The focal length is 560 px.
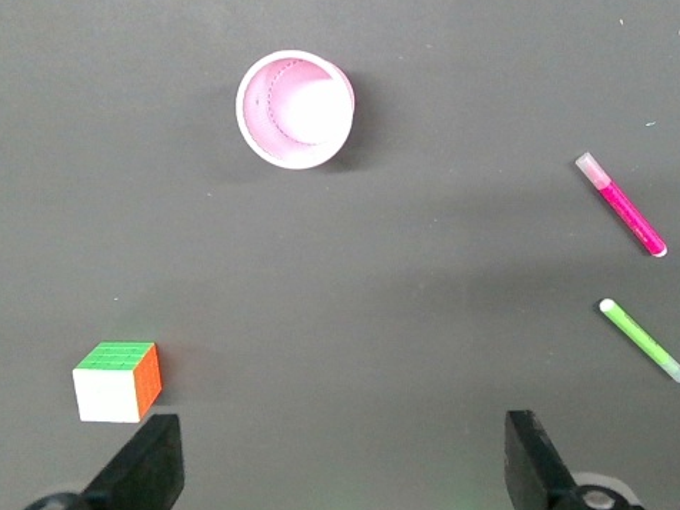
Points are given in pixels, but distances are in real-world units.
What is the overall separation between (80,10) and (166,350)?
34.5 cm

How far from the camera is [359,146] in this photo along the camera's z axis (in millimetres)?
526

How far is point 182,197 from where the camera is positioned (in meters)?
0.558

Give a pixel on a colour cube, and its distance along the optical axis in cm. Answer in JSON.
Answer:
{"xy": [116, 382], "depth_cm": 56.6}

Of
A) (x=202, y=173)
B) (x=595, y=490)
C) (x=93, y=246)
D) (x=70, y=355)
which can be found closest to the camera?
(x=595, y=490)

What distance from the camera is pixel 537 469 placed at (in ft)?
0.383

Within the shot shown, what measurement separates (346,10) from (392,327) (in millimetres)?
314

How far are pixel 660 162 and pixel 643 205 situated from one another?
4.4 cm

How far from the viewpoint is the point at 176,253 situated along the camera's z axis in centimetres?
57.8

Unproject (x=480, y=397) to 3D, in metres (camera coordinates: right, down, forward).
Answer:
(0.155, 0.157, 0.604)

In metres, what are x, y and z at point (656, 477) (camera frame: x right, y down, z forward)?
(0.366, 0.259, 0.619)

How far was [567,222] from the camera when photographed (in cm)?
53.2

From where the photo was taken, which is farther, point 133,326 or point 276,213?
point 133,326

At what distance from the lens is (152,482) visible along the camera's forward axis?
0.137 meters

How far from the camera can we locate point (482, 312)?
57.0 cm

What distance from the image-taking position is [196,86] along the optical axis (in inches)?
20.51

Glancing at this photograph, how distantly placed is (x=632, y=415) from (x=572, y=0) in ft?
1.442

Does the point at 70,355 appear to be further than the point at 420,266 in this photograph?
Yes
